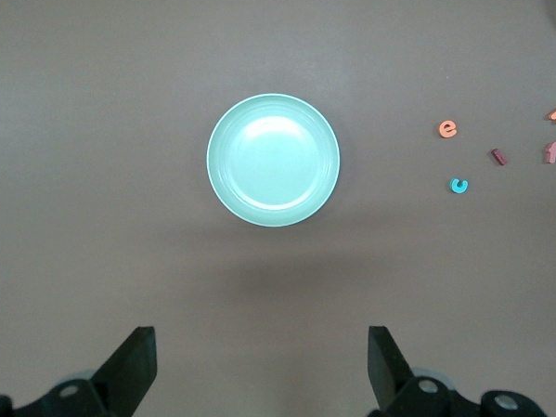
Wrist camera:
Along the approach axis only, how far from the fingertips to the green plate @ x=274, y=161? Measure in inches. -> Roughly 15.6 inches
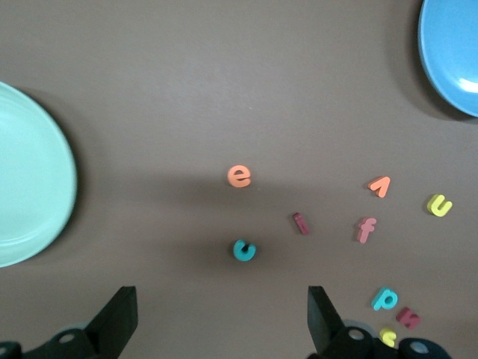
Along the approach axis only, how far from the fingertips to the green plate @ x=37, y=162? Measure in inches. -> Roughly 5.9 inches
